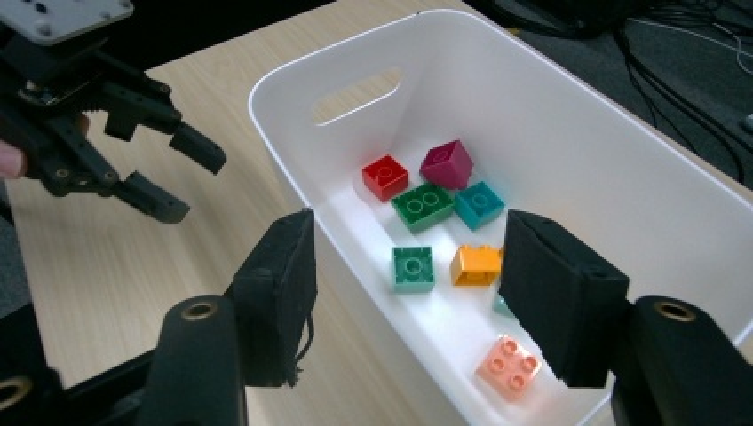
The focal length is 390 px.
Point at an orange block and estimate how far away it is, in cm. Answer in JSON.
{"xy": [508, 368], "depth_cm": 26.6}
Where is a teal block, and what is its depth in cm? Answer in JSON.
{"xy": [414, 265], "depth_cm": 30.9}
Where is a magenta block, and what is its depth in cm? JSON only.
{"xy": [448, 164], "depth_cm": 31.7}
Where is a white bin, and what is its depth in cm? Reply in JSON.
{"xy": [576, 164], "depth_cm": 26.7}
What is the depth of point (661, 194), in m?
0.224
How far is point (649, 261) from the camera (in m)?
0.247
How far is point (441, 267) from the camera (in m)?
0.328
